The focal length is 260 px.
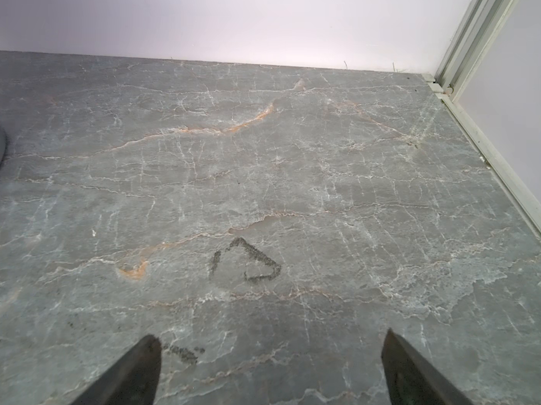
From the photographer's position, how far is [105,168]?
23.5 centimetres

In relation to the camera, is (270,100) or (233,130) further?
(270,100)

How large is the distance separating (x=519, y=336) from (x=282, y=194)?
18.0 cm

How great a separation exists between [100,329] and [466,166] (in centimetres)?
33.0

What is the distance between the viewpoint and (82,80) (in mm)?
327

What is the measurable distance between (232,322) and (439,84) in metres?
0.458

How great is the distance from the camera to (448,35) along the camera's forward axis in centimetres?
38.0

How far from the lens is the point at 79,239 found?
0.190 meters

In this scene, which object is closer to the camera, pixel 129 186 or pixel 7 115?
pixel 129 186

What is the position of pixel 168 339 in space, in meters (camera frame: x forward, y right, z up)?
(0.153, -0.060, -0.075)

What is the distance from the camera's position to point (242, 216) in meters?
0.209

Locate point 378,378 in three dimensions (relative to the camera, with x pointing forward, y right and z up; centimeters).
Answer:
(14.5, 6.0, -9.2)

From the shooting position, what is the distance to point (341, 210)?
0.711 feet

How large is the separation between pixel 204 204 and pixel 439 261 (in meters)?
0.185

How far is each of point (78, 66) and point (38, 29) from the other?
0.094m

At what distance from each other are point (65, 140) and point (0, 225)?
97mm

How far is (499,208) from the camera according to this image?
8.89 inches

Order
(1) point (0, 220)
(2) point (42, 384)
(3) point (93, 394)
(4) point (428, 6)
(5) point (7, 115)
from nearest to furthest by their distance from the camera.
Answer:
(3) point (93, 394) < (2) point (42, 384) < (1) point (0, 220) < (5) point (7, 115) < (4) point (428, 6)

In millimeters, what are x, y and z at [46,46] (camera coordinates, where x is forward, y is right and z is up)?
(377, -327, 213)

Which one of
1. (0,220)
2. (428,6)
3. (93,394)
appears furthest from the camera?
(428,6)

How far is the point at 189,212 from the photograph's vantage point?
210 millimetres

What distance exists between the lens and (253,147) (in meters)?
0.262

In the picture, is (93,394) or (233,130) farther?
(233,130)
